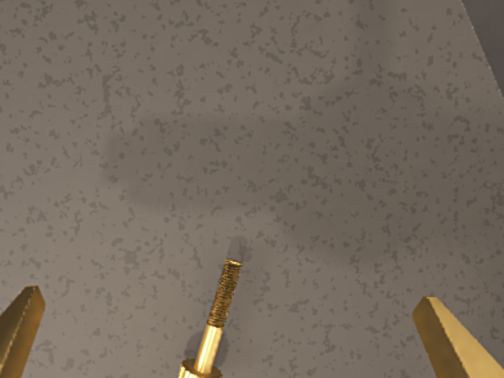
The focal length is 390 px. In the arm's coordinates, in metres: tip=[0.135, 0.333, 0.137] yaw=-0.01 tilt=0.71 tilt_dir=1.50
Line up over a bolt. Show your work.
Bolt: pixel (202, 368)
Where the gripper would land if lowered straight down: (213, 262)
Gap right in the image ≈ -0.005 m
Gap up in the image ≈ -0.044 m
Image right, in the arm's axes = (cos(yaw), sin(yaw)) = (cos(-0.01), sin(-0.01)) = (1.000, -0.010)
Image up, in the arm's axes = (-sin(yaw), cos(yaw)) = (0.010, 1.000)
Move = gap right * image right + gap up * image up = -0.005 * (1.000, -0.010) + (-0.044) * (0.010, 1.000) = (-0.005, -0.044) m
Target = tip + move = (0.135, 0.333) + (-0.005, -0.044) = (0.130, 0.289) m
Distance to move = sqrt((-0.005)^2 + (-0.044)^2) = 0.044 m
Lined up to begin with (within 0.02 m)? 0.044 >= 0.02, so no
